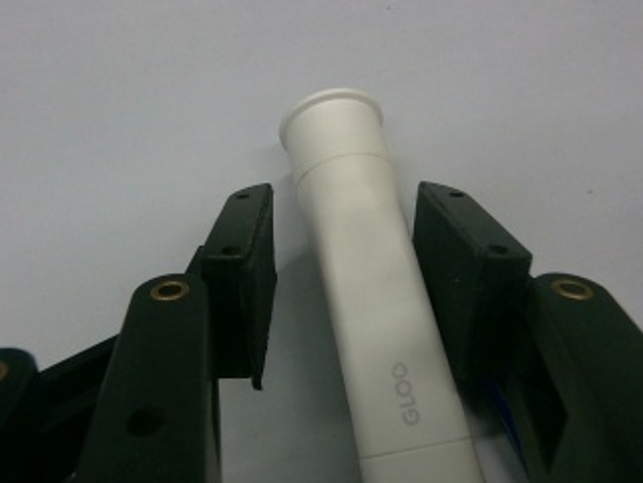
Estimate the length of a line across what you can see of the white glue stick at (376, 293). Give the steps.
Real size ≈ 1.8 cm
Endpoints: (331, 307), (423, 280)
Apparent size = √((423 - 331)² + (307 - 280)²) = 96 px
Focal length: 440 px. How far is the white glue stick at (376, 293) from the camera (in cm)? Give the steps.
Depth = focal length · real size / apparent size = 440 · 1.8 / 96 = 8.2 cm
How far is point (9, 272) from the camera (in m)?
0.12
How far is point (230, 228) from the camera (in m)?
0.08
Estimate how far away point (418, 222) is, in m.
0.09
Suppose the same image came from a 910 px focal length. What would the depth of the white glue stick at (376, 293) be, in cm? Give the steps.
Depth = focal length · real size / apparent size = 910 · 1.8 / 96 = 17.1 cm
